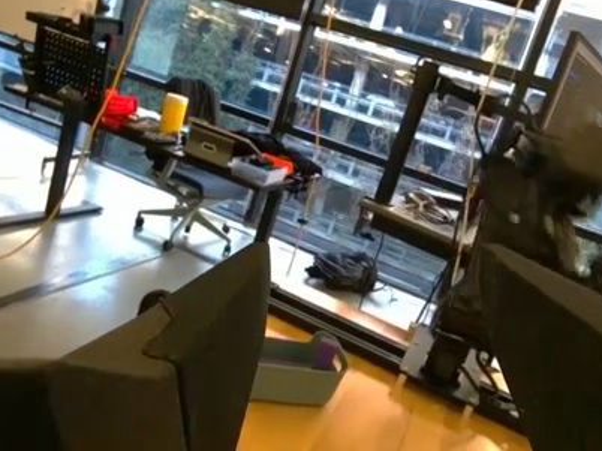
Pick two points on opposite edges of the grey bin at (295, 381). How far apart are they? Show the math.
Actual size ≈ 8.7 cm
Opposite edges: (297, 403), (302, 341)
Size in pixels = sqrt((302 - 297)^2 + (403 - 341)^2) = 62 px
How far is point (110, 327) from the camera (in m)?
2.082
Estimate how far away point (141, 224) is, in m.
3.274
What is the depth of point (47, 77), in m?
2.354
